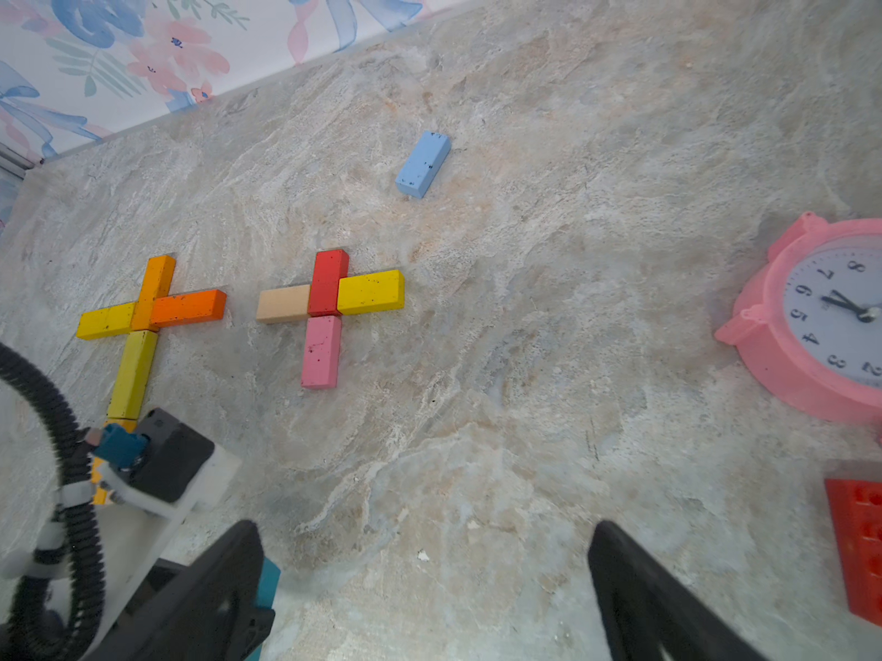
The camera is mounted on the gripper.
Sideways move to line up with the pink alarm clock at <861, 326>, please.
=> right: 0.245 metres
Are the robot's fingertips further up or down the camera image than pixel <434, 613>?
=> up
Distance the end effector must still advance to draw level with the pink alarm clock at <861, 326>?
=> around 0.129 metres
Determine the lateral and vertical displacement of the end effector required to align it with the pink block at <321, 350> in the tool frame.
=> left: 0.099 metres, down: 0.077 metres
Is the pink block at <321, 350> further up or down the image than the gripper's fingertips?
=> up
